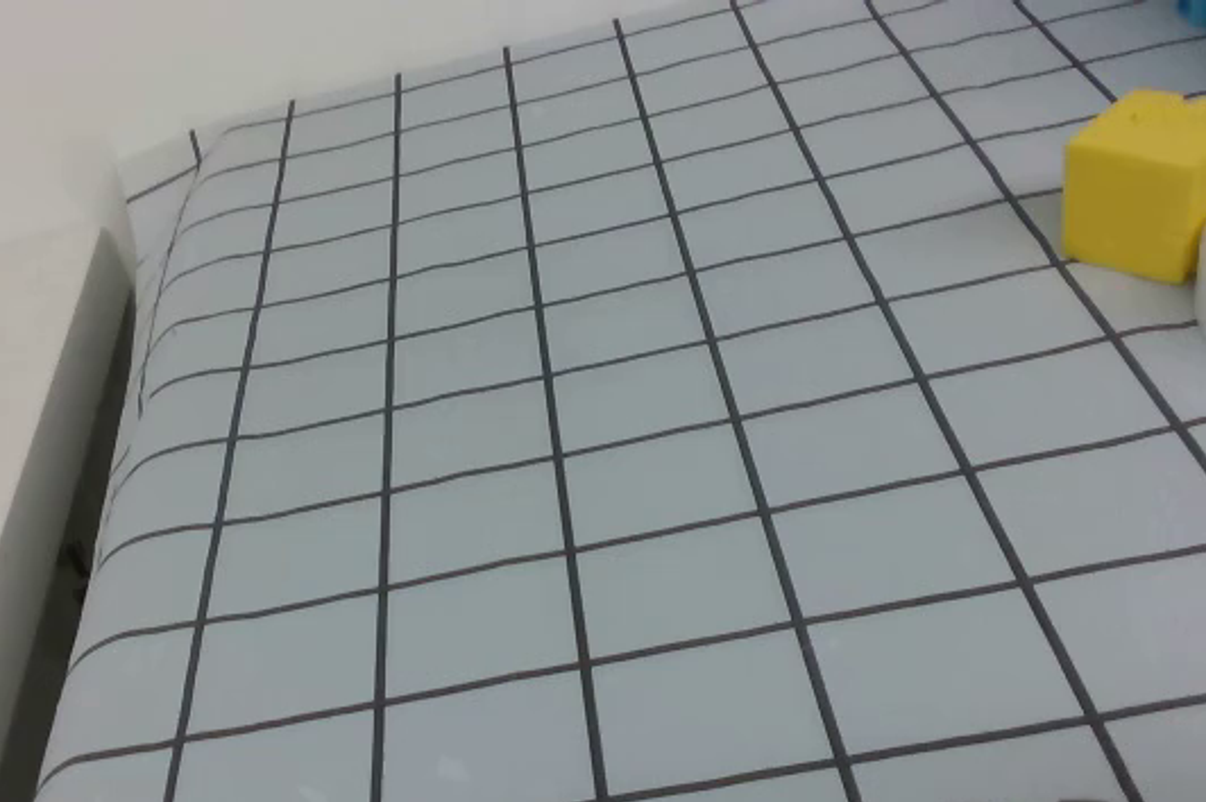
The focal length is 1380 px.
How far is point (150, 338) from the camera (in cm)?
49.0
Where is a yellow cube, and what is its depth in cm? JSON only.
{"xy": [1145, 184], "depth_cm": 35.7}
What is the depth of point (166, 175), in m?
0.62
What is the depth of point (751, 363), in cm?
38.8
